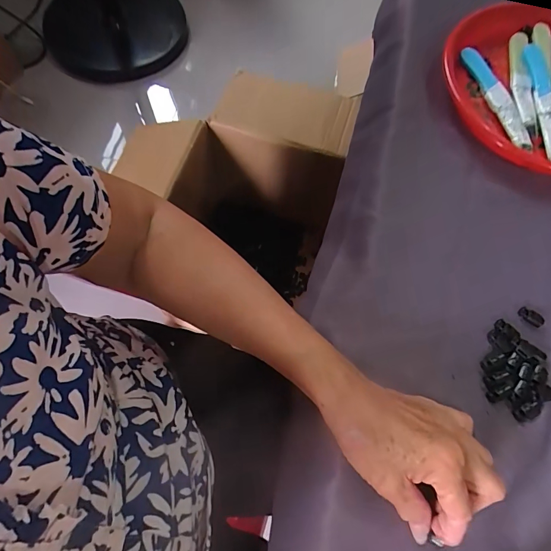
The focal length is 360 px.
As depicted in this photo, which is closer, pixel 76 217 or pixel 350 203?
pixel 76 217

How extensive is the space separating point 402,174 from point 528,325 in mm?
185

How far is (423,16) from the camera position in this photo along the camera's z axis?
18.84 inches

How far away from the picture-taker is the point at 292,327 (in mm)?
277

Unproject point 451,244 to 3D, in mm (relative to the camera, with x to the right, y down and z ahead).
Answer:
(172, -31, 352)

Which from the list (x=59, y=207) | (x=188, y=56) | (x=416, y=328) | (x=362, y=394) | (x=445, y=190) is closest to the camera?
(x=59, y=207)

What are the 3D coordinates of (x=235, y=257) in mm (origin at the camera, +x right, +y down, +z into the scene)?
(-35, -15, 314)

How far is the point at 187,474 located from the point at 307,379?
14.0 cm

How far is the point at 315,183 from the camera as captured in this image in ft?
2.57

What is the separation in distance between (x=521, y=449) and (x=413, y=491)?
111 mm

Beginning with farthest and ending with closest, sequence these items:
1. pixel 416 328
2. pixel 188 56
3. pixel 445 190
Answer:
1. pixel 188 56
2. pixel 445 190
3. pixel 416 328

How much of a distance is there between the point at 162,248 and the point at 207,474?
8.15 inches

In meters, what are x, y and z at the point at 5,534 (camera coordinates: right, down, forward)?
(-0.123, 0.118, 0.168)

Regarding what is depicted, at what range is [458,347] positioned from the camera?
321 millimetres

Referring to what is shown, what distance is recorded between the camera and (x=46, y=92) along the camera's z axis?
1.01m

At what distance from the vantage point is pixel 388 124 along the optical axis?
41.8cm

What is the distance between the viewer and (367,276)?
0.35 meters

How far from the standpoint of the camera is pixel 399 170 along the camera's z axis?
374 mm

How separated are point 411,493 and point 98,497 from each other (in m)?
0.21

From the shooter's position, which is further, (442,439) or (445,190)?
(445,190)

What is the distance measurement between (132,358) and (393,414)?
24.0 cm

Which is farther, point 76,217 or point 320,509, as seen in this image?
point 320,509

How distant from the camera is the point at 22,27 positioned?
975 mm
